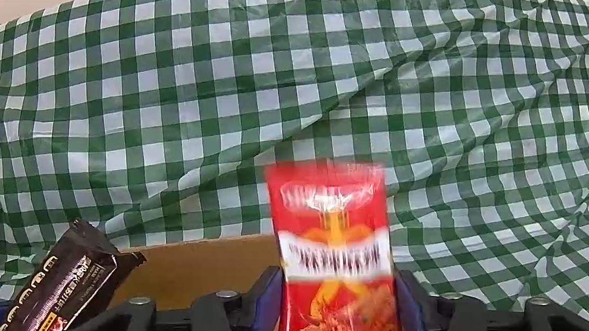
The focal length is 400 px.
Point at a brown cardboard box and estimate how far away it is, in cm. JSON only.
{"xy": [179, 272], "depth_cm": 36.5}
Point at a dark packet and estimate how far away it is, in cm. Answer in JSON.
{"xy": [70, 287], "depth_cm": 16.0}
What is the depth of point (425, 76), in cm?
63.4
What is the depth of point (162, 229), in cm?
56.1
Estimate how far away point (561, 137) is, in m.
0.703
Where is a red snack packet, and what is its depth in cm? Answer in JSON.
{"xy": [338, 325], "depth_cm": 12.7}
